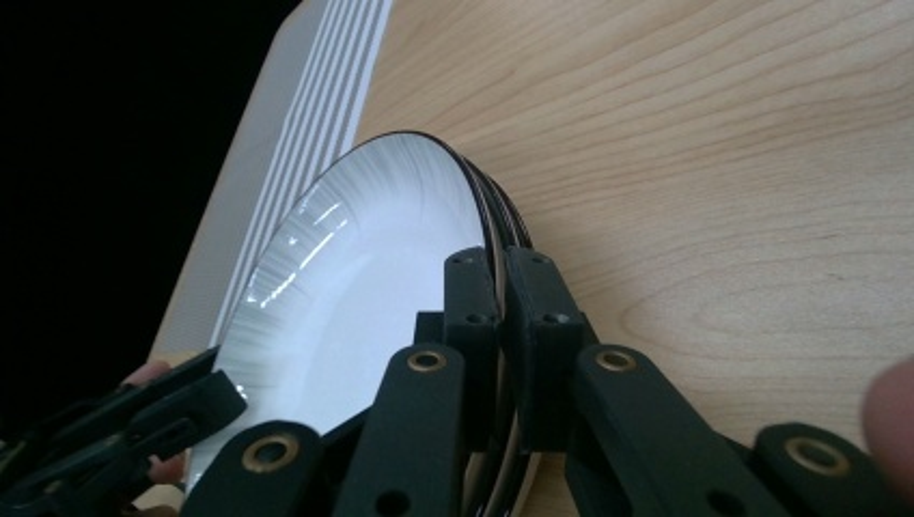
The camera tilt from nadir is 50°.
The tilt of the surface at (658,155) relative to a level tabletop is 0°.
